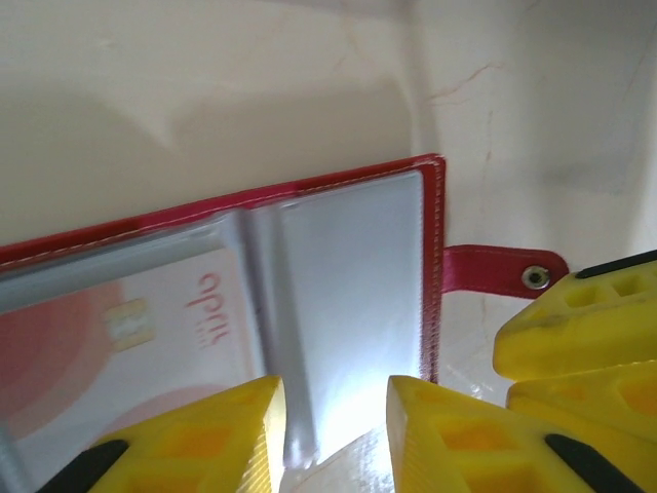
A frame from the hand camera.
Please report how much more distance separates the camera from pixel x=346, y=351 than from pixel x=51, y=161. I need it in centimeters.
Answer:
Approximately 5.7 centimetres
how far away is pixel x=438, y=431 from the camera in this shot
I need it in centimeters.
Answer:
Approximately 6.9 centimetres
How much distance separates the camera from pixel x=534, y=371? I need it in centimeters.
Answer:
Approximately 12.2 centimetres
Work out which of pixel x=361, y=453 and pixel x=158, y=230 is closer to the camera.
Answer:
Pixel x=158, y=230
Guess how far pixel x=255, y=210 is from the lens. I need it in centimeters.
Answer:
Approximately 10.7 centimetres
